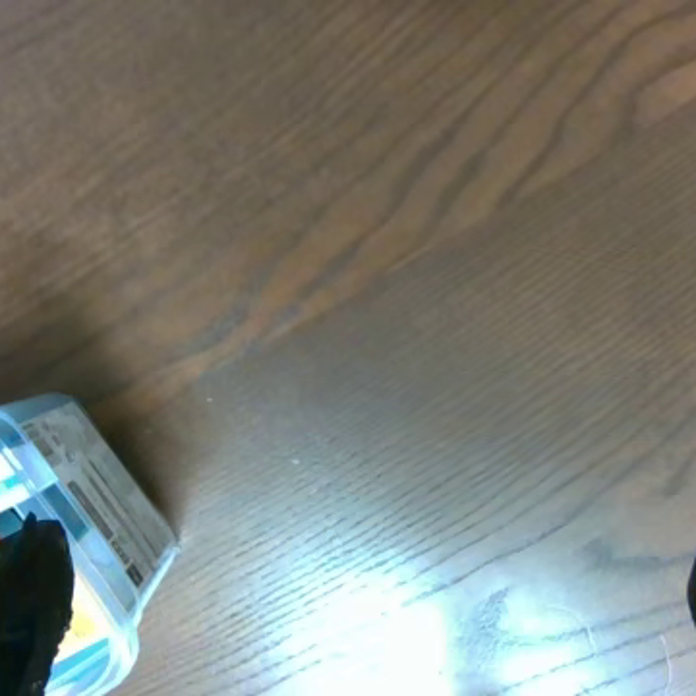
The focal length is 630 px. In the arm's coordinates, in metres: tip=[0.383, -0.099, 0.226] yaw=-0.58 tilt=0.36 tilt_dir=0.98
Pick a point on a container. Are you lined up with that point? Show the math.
Container: at (33, 434)
Spot straight below the gripper: (379, 382)
Error right in the picture ≈ -0.153 m
Error up in the picture ≈ -0.017 m
Picture right, in the arm's axes = (cos(yaw), sin(yaw)) = (cos(-0.58), sin(-0.58)) = (0.836, -0.548)
Picture up, in the arm's axes = (-sin(yaw), cos(yaw)) = (0.548, 0.836)
Move = error right × picture right + error up × picture up = -0.153 × (0.836, -0.548) + (-0.017) × (0.548, 0.836) = (-0.137, 0.070) m
Target = tip + move = (0.383, -0.099) + (-0.137, 0.070) = (0.246, -0.029) m
Length of the move = √((-0.137)² + 0.070²) = 0.154 m
Lined up (within 0.02 m)? 0.154 ≥ 0.02, so no
